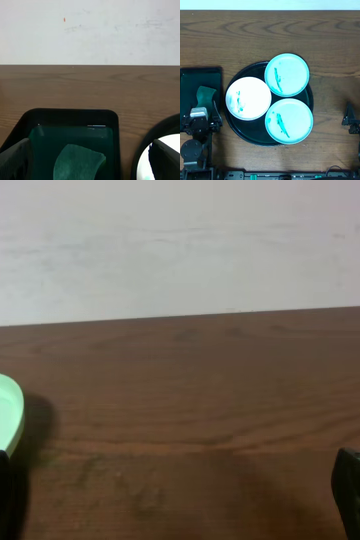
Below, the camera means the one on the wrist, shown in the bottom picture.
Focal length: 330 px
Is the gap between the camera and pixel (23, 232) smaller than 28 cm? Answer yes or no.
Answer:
no
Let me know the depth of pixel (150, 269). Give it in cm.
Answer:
about 57.6 cm
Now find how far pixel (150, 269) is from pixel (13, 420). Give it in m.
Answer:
about 0.356 m
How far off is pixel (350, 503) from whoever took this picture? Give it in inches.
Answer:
about 3.5 in
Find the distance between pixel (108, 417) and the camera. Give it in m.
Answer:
about 0.377 m
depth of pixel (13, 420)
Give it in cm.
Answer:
about 32.4 cm
